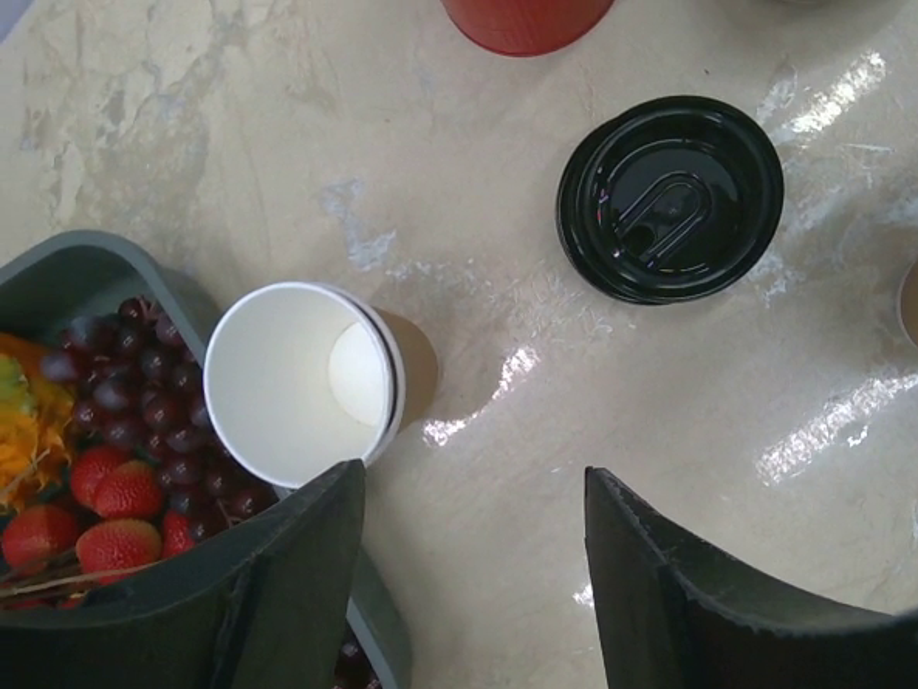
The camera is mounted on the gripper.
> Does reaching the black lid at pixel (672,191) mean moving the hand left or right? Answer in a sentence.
With the gripper as reference, the black lid at pixel (672,191) sits to the right.
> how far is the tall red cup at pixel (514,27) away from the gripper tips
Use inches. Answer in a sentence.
From the end effector fingertips to the tall red cup at pixel (514,27) it is 9.6 in.
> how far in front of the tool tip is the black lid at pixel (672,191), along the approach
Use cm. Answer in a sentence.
Depth-wise, along the approach, the black lid at pixel (672,191) lies in front of the fingers by 16.5 cm.
